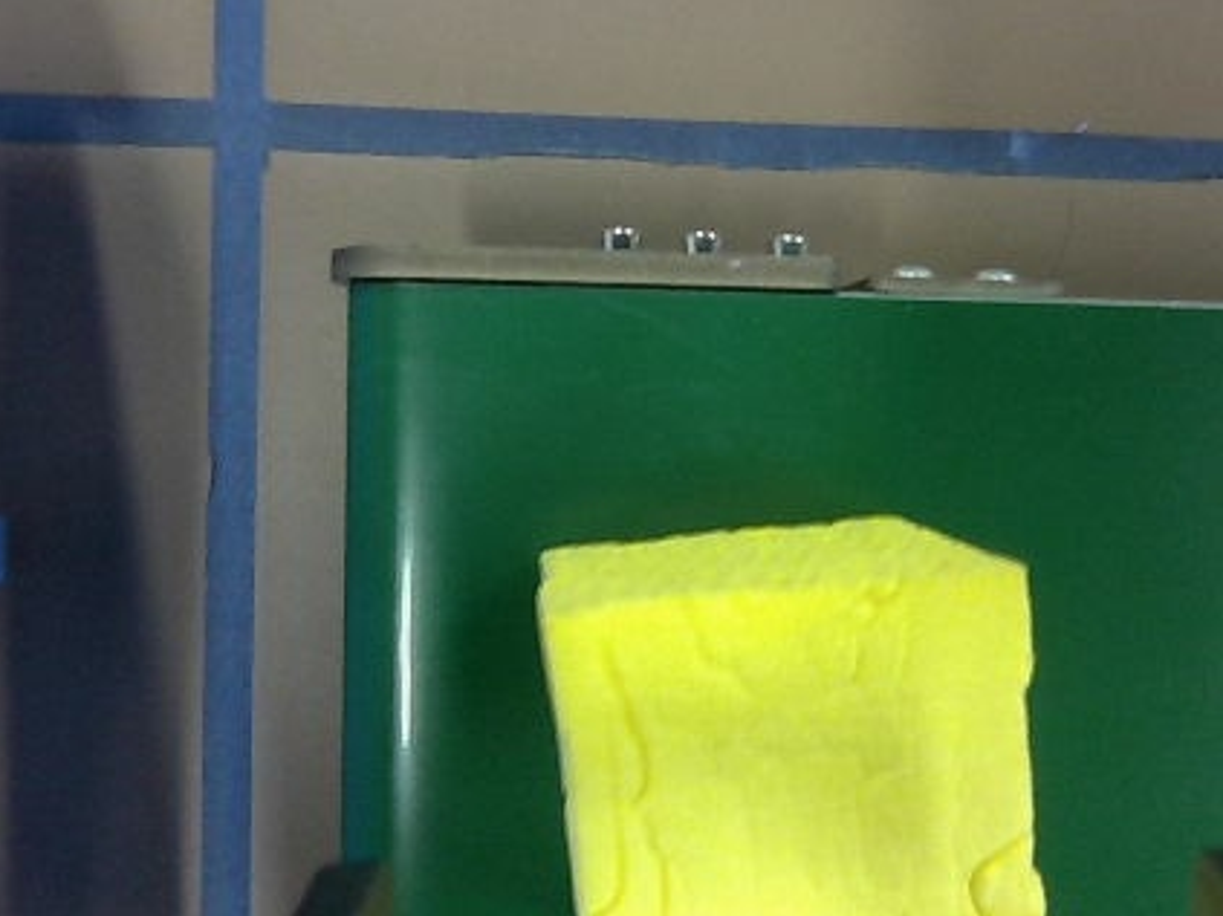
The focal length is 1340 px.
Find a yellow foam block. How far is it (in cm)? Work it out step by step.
Location: (796, 741)
Edge pixels: (571, 833), (1029, 789)
Size in pixels = √((1029 - 571)² + (833 - 789)²) = 460 px
Actual size ≈ 5.7 cm
Depth = focal length · actual size / size in pixels = 1340 · 5.7 / 460 = 16.6 cm
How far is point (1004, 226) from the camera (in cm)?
28.8
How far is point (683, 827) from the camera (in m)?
0.164
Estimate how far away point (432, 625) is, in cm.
21.2
